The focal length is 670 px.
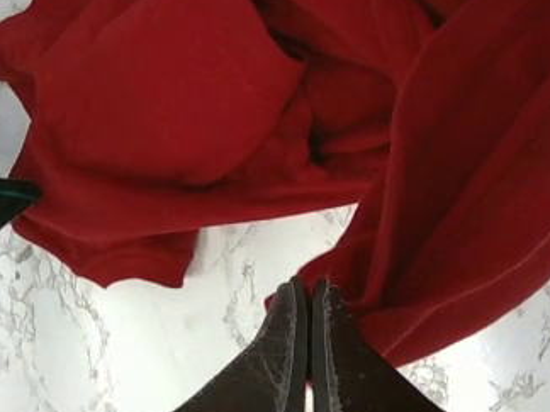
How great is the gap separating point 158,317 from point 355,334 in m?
0.364

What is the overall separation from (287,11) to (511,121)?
0.147 meters

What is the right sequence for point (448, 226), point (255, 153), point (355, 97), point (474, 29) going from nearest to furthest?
point (448, 226)
point (474, 29)
point (355, 97)
point (255, 153)

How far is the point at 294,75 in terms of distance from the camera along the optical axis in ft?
1.095

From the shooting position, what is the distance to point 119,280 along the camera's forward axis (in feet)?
1.454

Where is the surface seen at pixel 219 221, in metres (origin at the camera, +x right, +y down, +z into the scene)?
(-0.030, 0.008, 0.369)

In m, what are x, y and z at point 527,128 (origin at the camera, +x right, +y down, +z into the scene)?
(0.087, -0.027, 0.222)

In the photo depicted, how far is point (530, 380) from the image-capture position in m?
0.332

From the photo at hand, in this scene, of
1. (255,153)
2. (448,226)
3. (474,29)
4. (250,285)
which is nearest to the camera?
(448,226)

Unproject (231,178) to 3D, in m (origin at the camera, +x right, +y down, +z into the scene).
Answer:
(-0.023, -0.015, 0.369)

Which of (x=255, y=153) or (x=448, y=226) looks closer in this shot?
(x=448, y=226)

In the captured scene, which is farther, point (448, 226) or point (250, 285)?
point (250, 285)

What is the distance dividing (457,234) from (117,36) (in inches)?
9.19

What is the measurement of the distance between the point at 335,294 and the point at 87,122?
11.35 inches

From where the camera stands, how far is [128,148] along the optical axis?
1.252 ft

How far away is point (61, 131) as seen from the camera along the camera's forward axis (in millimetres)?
401

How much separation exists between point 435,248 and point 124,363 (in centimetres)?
33.6

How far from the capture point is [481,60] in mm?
238

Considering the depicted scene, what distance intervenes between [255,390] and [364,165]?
0.836ft

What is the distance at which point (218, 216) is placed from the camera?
1.206 feet

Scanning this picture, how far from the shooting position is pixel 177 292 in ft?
1.456

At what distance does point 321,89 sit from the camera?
341 mm
